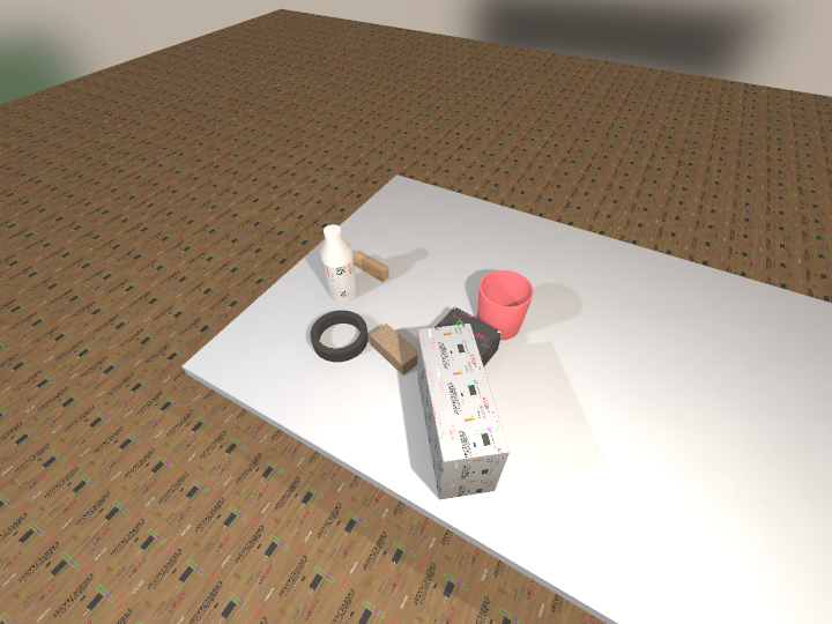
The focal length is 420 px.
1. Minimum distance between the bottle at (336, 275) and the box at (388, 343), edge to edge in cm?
Roughly 11.4cm.
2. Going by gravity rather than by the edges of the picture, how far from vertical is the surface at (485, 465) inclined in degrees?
Roughly 0 degrees.
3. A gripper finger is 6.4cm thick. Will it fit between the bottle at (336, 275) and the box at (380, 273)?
Nope.
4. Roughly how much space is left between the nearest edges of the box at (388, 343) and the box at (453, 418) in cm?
Roughly 2.1cm.
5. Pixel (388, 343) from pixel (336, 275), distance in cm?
Roughly 16.5cm.
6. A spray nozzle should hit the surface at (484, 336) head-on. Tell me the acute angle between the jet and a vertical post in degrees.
Roughly 0 degrees.
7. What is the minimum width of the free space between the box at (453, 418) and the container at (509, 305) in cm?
Roughly 8.7cm.
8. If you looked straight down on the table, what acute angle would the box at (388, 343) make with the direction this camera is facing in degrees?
Roughly 42 degrees.
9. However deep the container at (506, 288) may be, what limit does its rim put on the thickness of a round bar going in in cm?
Roughly 8.6cm.
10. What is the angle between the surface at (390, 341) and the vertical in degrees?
Roughly 90 degrees.
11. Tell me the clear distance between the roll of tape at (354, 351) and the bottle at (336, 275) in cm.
Roughly 4.2cm.
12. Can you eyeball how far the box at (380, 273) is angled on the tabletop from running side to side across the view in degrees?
Roughly 39 degrees.
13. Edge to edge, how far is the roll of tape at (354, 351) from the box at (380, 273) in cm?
Roughly 11.3cm.
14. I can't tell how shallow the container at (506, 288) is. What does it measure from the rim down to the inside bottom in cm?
Roughly 8.7cm.
